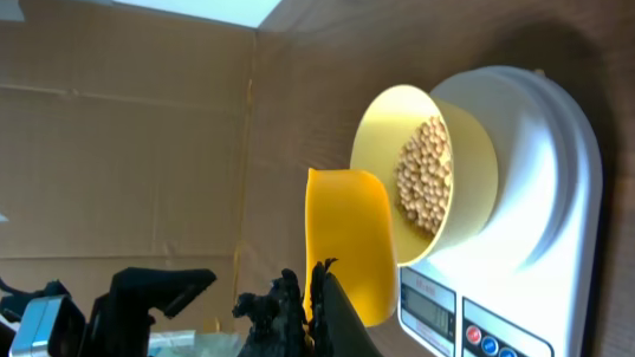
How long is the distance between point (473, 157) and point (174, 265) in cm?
89.1

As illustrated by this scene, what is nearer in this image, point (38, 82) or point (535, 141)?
point (535, 141)

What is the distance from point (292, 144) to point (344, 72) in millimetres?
206

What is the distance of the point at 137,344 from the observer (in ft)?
1.039

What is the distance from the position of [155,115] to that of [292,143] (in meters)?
0.422

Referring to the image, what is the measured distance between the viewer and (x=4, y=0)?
775 mm

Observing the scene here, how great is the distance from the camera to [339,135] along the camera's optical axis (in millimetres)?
515

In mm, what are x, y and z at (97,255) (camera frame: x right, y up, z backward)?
(-526, -185, -888)

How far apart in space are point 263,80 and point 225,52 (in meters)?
0.157

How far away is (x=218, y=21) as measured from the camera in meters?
0.940

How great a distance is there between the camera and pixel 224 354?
1036 millimetres

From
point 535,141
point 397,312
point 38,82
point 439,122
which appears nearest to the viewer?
point 535,141

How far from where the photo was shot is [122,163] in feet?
2.912

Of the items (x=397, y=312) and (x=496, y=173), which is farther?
(x=397, y=312)

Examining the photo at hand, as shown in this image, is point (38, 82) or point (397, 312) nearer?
point (397, 312)

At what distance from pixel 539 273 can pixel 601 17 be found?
15.1cm

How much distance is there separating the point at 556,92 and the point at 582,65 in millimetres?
28

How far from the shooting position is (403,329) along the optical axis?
352 millimetres

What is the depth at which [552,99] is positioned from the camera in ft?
0.726

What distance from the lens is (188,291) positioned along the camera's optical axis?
0.335m

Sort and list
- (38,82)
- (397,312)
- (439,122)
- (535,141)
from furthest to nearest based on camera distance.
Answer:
1. (38,82)
2. (397,312)
3. (439,122)
4. (535,141)

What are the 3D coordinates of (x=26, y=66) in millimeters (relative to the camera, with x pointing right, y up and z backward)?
(-648, 249, -801)

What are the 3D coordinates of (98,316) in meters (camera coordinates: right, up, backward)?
(-0.181, -0.114, -0.308)
